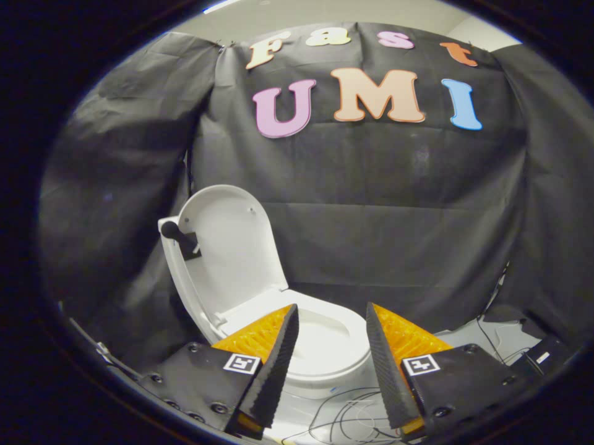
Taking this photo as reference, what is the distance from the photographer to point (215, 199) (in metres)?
0.539

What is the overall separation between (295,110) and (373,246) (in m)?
0.699

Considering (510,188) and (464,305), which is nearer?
(510,188)

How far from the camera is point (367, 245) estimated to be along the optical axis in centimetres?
74.0

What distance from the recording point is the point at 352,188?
714 mm

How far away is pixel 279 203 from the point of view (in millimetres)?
835

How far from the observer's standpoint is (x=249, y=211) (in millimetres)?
667

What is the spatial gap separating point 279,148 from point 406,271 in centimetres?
76.8

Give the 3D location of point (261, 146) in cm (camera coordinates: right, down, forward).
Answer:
(-16.5, -36.7, 80.5)

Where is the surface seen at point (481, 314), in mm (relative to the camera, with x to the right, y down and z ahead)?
(881, 535, 577)

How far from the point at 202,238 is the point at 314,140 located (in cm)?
54.8

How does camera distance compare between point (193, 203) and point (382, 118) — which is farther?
point (382, 118)

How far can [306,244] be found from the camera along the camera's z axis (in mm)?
826

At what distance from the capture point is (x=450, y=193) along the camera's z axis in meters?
0.578

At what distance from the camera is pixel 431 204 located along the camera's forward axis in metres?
0.620

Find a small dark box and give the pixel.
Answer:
(542, 355)

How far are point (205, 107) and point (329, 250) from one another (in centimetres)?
105.5

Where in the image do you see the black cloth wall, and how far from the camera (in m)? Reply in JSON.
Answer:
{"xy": [409, 203], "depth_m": 0.650}

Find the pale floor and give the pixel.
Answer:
(495, 337)
